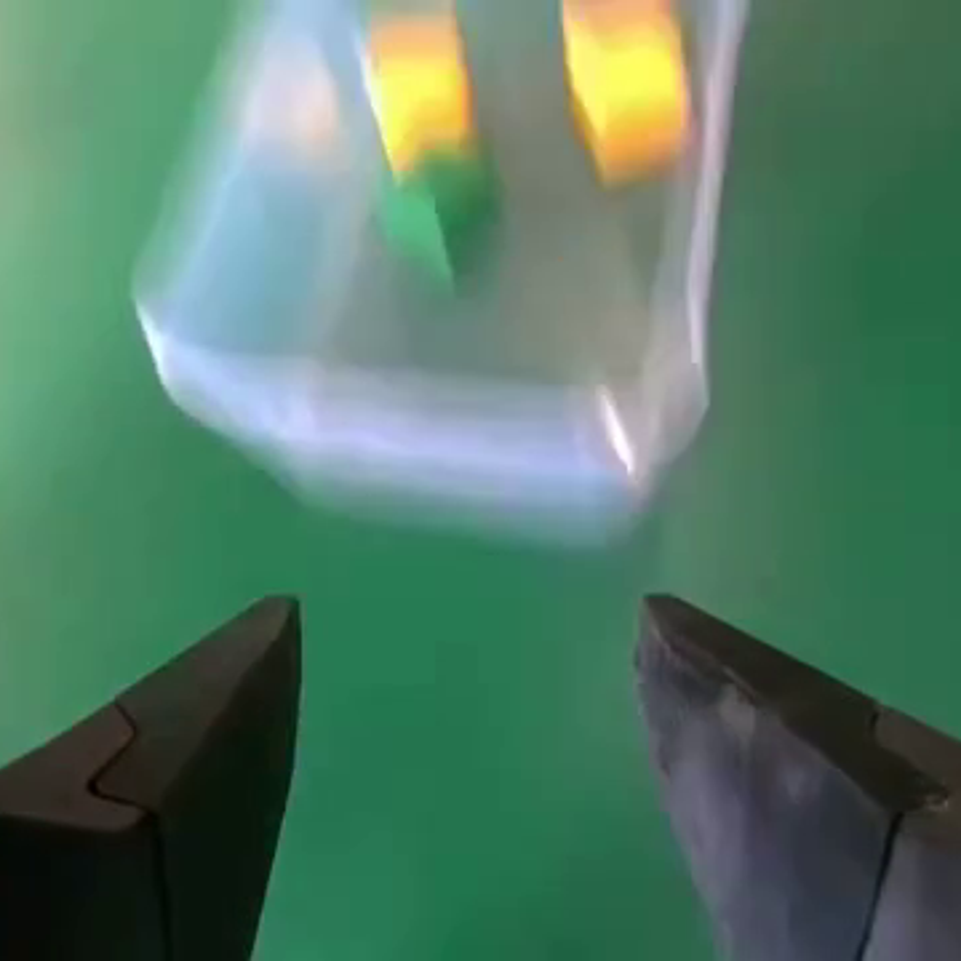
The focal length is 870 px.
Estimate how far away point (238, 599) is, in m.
0.273
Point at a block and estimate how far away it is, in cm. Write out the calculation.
Pixel: (625, 70)
Opposite edges: (573, 95), (686, 77)
Span in pixels = √((686 − 573)² + (95 − 77)²) = 114 px
Real span ≈ 3.6 cm
Depth = focal length × real span / span in pixels = 870 × 3.6 / 114 = 27.5 cm
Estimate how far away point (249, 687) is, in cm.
8.0
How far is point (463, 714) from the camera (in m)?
0.246
